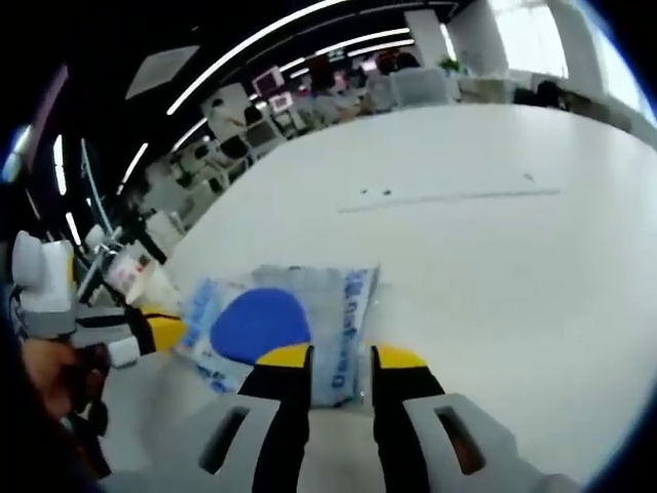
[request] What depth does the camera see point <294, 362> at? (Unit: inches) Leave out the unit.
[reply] 3.4
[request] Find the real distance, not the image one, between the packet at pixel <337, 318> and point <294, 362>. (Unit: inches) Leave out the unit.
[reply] 2.5
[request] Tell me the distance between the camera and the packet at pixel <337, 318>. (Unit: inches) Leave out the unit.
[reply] 5.8
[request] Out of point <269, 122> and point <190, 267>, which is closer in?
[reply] point <190, 267>
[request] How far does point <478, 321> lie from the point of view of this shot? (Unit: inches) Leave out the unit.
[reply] 4.7
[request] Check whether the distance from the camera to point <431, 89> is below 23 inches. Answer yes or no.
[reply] No.
